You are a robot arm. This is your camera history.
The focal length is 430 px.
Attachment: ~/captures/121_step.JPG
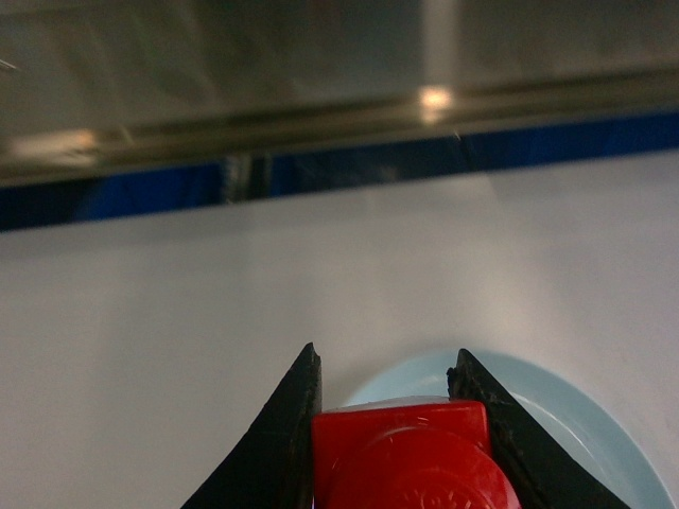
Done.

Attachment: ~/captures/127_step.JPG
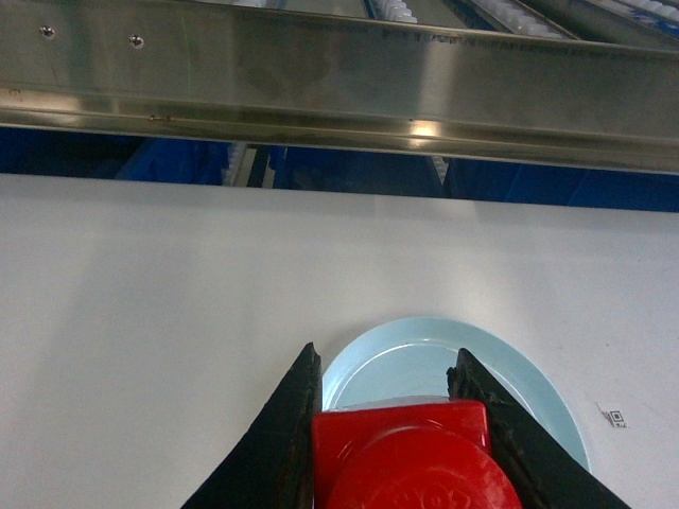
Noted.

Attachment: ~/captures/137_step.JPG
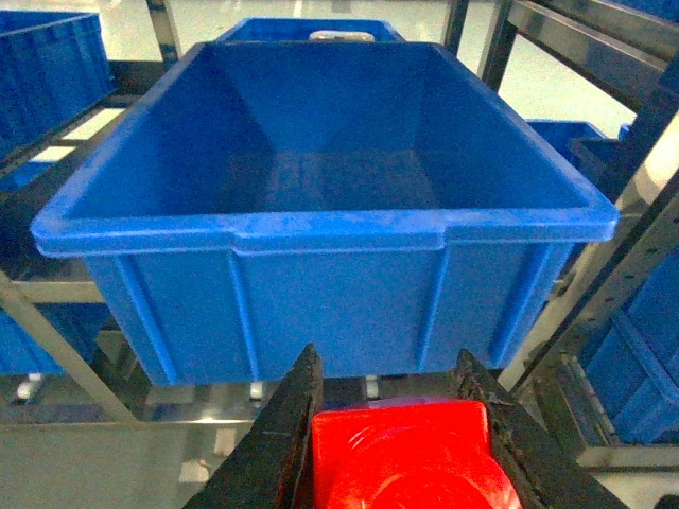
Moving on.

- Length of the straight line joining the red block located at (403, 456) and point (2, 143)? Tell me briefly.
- Estimated: 84.6 cm.
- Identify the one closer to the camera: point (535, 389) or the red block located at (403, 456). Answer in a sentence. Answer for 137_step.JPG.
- That would be the red block located at (403, 456).
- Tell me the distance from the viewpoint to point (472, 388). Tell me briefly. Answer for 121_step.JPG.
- Somewhere near 8.2 cm.
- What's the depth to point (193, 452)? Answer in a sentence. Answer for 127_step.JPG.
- The depth is 27.3 cm.
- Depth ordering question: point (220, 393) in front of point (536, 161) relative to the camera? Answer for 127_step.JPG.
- yes
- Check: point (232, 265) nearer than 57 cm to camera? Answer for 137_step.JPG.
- yes
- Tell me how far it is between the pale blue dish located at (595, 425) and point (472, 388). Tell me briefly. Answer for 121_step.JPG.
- About 18.6 cm apart.
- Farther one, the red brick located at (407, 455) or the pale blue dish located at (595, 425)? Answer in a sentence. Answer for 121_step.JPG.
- It would be the pale blue dish.
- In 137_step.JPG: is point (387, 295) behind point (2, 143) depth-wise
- no
